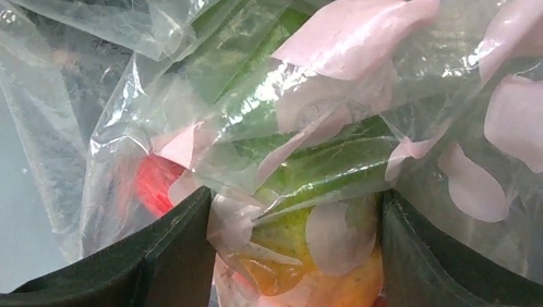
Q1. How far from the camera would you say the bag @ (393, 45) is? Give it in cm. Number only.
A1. 10.1

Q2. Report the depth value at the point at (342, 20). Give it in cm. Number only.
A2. 10.5

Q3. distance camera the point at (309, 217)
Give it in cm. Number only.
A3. 12.4

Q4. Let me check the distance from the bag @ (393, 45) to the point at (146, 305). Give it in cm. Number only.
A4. 7.2

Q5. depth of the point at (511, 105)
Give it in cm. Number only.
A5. 10.6

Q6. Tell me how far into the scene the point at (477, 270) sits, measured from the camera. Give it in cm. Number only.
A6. 7.9

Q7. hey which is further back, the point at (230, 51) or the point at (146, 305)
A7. point at (230, 51)

